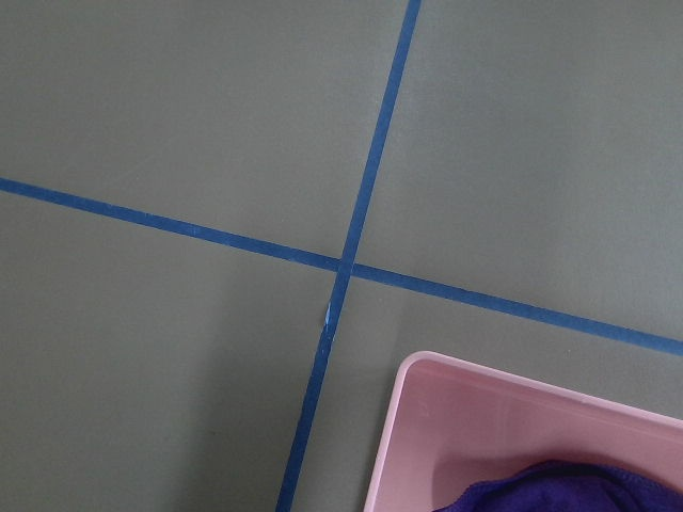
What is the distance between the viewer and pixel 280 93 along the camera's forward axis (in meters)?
0.40

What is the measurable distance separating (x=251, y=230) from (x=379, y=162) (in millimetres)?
113

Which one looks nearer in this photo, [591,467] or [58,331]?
[591,467]

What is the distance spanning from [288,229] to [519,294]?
18.0 centimetres

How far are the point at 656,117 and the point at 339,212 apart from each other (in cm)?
26.0

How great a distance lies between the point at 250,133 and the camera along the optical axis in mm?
397

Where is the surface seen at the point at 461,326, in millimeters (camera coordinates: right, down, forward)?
(87, 53, 362)

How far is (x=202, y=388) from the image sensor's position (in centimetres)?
36.2

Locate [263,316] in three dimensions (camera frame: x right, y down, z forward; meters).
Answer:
(-0.060, 0.046, 0.370)

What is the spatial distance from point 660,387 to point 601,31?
0.28m

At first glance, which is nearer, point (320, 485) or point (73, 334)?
point (320, 485)

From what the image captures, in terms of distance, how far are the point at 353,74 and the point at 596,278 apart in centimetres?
24.6

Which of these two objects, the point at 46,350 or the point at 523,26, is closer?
the point at 46,350

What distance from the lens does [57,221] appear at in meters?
0.39

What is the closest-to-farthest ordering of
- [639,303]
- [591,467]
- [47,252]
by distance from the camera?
[591,467] → [639,303] → [47,252]

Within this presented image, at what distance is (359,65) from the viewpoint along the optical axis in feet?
1.32

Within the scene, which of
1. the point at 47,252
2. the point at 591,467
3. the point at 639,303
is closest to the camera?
the point at 591,467

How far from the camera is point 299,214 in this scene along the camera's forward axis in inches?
15.07

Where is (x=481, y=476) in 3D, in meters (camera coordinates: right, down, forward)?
(0.096, 0.154, 0.342)

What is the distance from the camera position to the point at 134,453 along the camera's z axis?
355 mm

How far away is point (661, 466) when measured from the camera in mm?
338

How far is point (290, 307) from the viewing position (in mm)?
370

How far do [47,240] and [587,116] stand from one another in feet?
1.43
